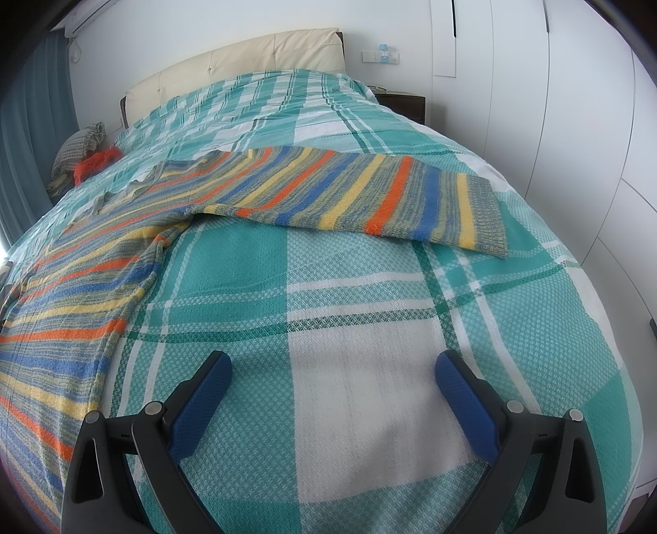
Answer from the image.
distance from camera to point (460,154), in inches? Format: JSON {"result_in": 9.0}
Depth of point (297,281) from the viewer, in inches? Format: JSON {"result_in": 5.2}
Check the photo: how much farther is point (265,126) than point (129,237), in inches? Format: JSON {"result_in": 8.9}
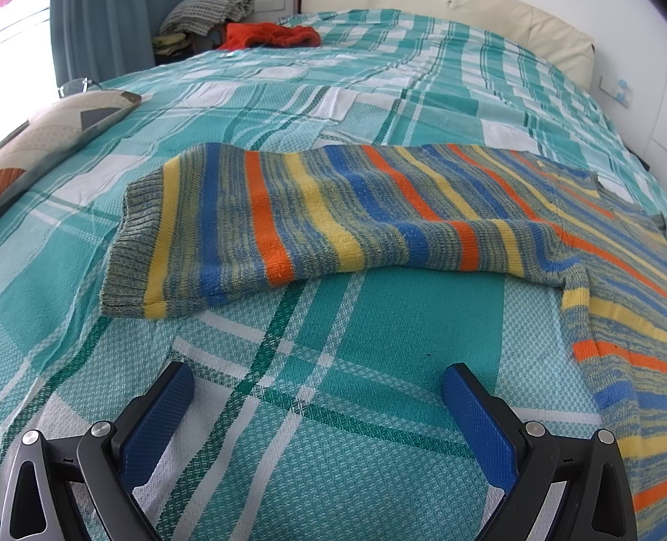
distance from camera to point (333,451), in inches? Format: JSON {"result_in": 2.9}
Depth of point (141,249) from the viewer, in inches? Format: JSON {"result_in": 4.1}
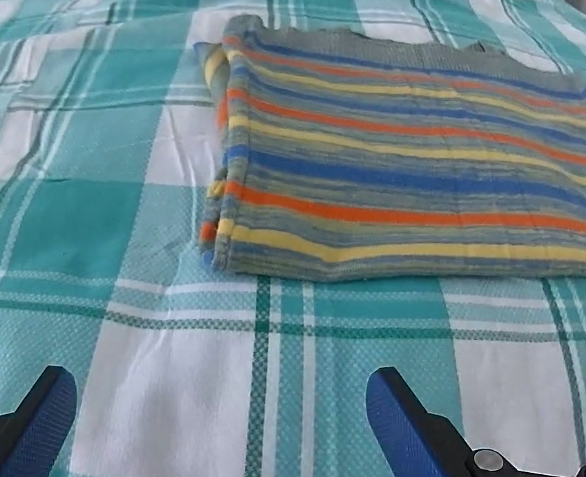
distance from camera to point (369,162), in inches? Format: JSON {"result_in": 10.4}
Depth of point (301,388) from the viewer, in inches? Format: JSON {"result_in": 7.0}
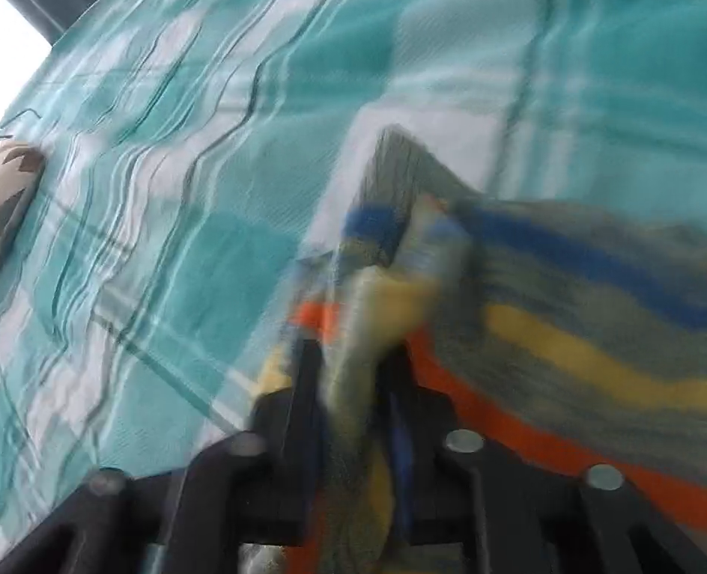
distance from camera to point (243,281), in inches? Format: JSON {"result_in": 8.3}
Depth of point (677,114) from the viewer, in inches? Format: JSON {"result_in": 5.1}
